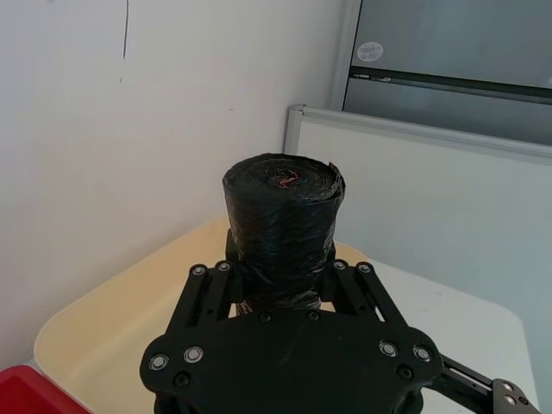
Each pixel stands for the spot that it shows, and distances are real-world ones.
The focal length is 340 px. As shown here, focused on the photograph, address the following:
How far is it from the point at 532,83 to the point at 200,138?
656 millimetres

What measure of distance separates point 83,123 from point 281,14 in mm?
431

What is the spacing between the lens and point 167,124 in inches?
18.04

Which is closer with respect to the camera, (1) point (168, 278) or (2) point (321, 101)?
(1) point (168, 278)

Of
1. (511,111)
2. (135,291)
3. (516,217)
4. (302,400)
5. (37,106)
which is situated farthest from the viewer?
(511,111)

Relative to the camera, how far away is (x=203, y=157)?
545 mm

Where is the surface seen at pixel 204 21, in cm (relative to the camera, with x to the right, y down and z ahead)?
(-9.8, -25.9, 46.0)

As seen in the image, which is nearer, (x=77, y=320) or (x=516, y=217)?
(x=77, y=320)

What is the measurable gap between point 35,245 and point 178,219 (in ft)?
0.701

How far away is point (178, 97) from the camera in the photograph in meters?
0.461

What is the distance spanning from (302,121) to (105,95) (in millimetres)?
456

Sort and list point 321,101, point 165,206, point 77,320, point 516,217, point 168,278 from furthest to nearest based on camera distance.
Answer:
point 321,101 > point 516,217 > point 165,206 > point 168,278 > point 77,320

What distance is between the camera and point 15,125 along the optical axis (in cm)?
30.0

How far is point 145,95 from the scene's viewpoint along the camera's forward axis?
0.412m

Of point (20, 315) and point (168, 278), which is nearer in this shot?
point (20, 315)

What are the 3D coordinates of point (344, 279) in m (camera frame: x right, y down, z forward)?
(0.029, 0.030, 0.147)

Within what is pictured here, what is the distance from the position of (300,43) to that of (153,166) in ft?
1.461

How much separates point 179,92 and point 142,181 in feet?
0.428

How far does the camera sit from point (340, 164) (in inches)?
28.59

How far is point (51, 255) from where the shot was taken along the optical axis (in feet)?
1.190

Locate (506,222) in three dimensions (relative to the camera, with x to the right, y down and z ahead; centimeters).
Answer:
(41.2, 2.1, 60.3)

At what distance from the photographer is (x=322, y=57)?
0.823m

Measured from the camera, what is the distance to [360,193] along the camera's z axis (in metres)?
0.722
